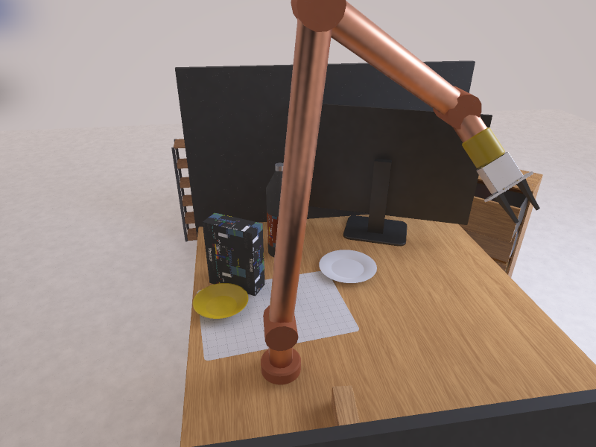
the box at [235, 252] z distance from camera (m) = 1.19
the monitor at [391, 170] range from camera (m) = 1.43
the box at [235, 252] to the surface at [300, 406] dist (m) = 0.45
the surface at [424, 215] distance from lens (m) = 1.48
